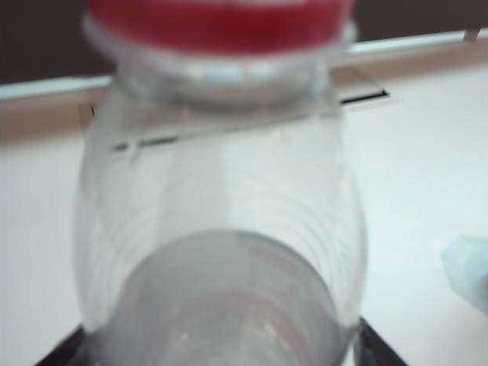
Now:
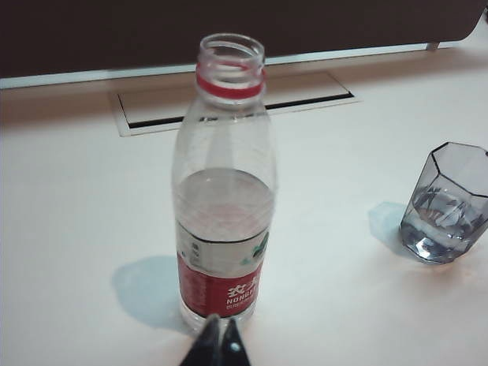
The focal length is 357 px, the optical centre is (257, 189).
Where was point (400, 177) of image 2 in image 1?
[472, 198]
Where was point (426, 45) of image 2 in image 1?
[464, 35]
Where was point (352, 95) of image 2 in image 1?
[387, 94]
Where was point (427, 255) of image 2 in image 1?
out of view
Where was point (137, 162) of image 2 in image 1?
[109, 194]
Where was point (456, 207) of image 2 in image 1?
out of view
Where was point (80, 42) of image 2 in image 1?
[41, 42]
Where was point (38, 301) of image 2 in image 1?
out of view
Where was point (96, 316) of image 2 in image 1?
out of view
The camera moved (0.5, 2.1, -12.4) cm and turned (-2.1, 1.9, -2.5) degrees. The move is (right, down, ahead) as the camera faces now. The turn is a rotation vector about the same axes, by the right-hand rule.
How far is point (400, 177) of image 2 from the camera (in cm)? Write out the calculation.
In image 1: (472, 198)
Lens distortion: small
With the camera's turn undone = (472, 198) rotated by (2.1, -1.9, 2.5) degrees = (456, 194)
Disparity in x = 456 - 400 = 56 px
Pixels from centre = 456 - 257 = 199 px
Depth = (focal length · move right - pixels from centre · move ahead) / disparity = (357 · 0.5 - 199 · (-12.4)) / 56 = (178.5 - (-2467.6)) / 56 = 2646.1 / 56 = 47.3 cm
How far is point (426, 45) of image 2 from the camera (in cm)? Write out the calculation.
In image 1: (464, 35)
Lens distortion: small
With the camera's turn undone = (464, 35) rotated by (2.1, -1.9, 2.5) degrees = (458, 31)
Disparity in x = 458 - 426 = 32 px
Pixels from centre = 458 - 257 = 201 px
Depth = (focal length · move right - pixels from centre · move ahead) / disparity = (357 · 0.5 - 201 · (-12.4)) / 32 = (178.5 - (-2492.4)) / 32 = 2670.9 / 32 = 83.5 cm
